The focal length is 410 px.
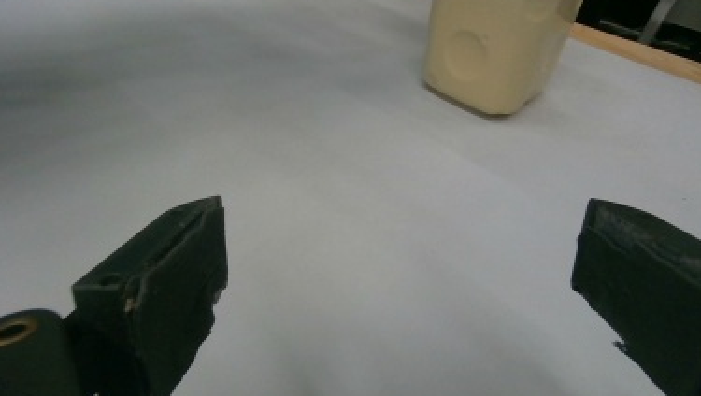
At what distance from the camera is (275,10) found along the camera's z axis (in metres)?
0.410

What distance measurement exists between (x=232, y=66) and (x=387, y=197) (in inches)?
7.34

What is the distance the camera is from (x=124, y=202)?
0.748 ft

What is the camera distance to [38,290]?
7.46 inches

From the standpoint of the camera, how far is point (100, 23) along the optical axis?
0.378 meters

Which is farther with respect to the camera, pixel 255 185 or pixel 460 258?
pixel 255 185

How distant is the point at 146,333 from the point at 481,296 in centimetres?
16.3

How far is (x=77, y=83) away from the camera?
1.011 ft

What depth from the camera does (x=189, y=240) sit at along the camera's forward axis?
0.242 feet

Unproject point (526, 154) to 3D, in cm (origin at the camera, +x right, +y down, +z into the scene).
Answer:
(11.7, -2.9, 26.7)

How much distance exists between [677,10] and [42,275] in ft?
5.971

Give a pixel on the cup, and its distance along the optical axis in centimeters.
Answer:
(501,38), 24.7 centimeters

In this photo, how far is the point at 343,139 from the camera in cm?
27.2

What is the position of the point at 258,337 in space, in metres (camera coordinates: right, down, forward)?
(-0.040, 0.060, 0.177)

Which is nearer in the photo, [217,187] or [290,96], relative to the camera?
[217,187]

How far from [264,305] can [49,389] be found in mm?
141

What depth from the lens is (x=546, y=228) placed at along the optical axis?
22.2 centimetres

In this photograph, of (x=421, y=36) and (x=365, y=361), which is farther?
(x=421, y=36)
